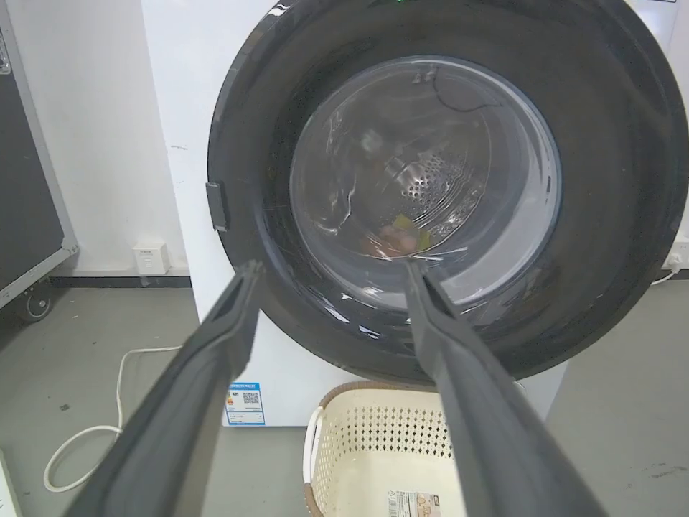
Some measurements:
Question: Work out which of the spot at <121, 187> and the spot at <186, 48> is closer to the camera.
Answer: The spot at <186, 48>.

Question: Which is closer to where the photo was taken from, the spot at <6, 373> or the spot at <198, 118>?
Answer: The spot at <198, 118>.

Question: Find the distance between the spot at <607, 439> and the camera.
Answer: 26.0 inches.

